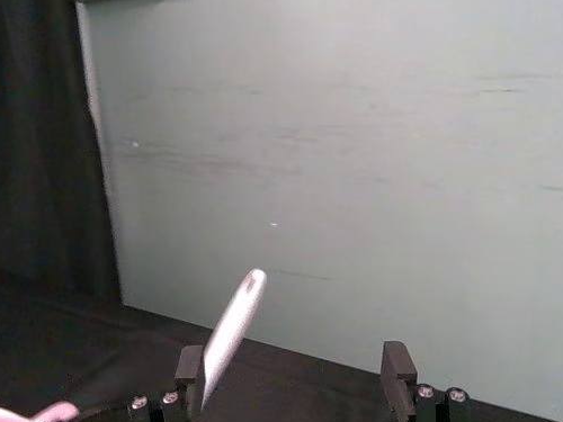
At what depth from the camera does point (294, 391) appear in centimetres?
42.4

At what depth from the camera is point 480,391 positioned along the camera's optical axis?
2.390 ft

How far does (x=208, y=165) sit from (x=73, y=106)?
1.069ft

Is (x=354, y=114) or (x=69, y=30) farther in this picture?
(x=69, y=30)

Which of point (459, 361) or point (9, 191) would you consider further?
point (9, 191)

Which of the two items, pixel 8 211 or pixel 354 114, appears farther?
pixel 8 211

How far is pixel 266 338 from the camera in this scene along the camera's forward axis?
2.905 ft

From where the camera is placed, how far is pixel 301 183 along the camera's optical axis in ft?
2.525

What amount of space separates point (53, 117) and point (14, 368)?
0.588 metres

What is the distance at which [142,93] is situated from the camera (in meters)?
0.879

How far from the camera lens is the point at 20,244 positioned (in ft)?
2.992

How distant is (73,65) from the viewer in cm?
88.7

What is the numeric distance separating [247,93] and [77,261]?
0.545 meters

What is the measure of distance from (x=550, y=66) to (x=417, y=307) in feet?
1.309

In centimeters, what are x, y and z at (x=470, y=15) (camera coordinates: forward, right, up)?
(59.6, 25.4, 26.5)

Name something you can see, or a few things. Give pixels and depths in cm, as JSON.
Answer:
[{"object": "spoon handle", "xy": [230, 331], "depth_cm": 23.2}]

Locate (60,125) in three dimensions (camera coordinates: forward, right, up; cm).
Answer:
(89.9, -46.3, 17.9)

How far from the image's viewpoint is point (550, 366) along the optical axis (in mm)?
670
